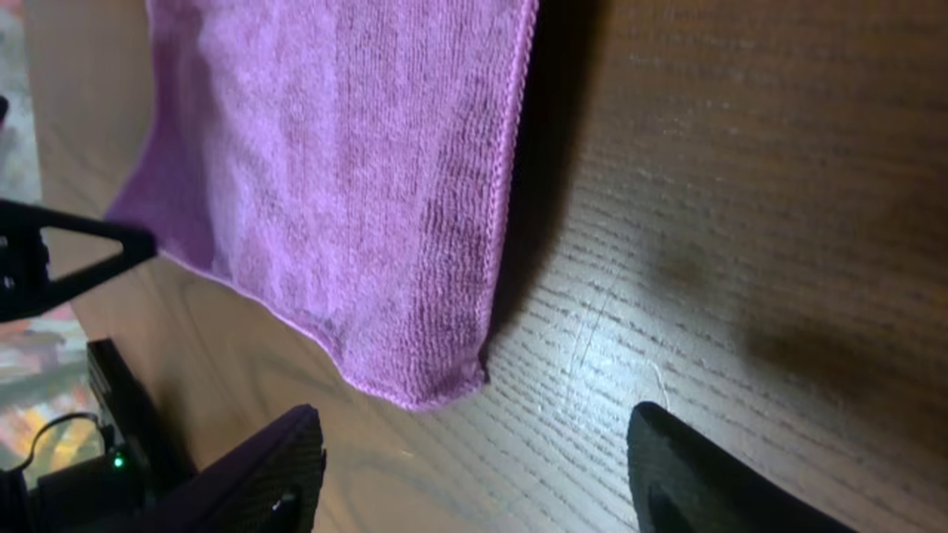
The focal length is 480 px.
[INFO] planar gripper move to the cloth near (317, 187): Left: 7 cm, up: 2 cm.
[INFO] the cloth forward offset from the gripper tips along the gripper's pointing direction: 13 cm.
